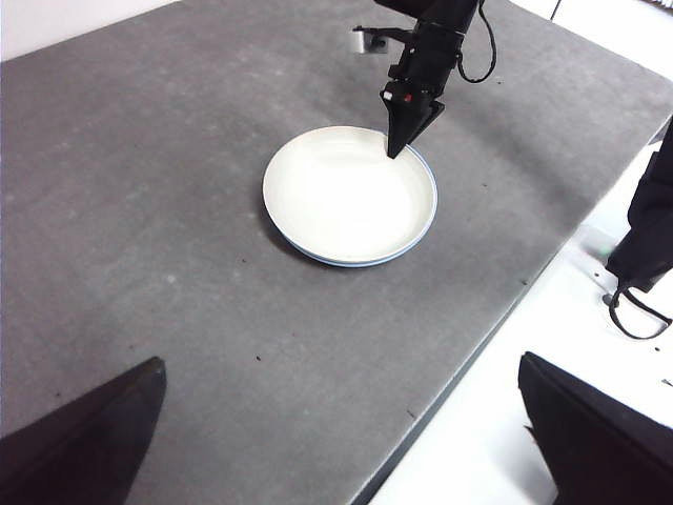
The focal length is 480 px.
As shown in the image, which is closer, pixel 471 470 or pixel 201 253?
pixel 471 470

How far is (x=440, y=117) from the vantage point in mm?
748

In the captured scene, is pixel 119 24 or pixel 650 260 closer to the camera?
pixel 650 260

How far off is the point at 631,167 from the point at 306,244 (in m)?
0.52

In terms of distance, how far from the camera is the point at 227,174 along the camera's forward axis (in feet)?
2.06

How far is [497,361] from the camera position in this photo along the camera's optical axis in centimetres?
50.4

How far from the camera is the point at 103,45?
77.0cm

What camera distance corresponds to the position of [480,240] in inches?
23.78

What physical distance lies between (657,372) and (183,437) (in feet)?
1.59

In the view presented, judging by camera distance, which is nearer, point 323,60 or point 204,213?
point 204,213

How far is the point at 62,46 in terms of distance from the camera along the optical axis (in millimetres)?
759

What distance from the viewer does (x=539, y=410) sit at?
0.11 meters

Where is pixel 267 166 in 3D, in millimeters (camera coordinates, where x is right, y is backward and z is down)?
(-104, -643, -116)

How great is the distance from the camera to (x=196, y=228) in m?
0.57

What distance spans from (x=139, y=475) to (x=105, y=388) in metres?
0.36

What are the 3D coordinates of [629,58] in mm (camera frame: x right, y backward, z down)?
(546, -918, -373)

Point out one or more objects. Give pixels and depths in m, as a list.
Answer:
- blue plate (417, 235): 0.562 m
- white plate (347, 194): 0.610 m
- counter (159, 210): 0.580 m

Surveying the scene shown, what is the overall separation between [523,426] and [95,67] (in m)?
0.76
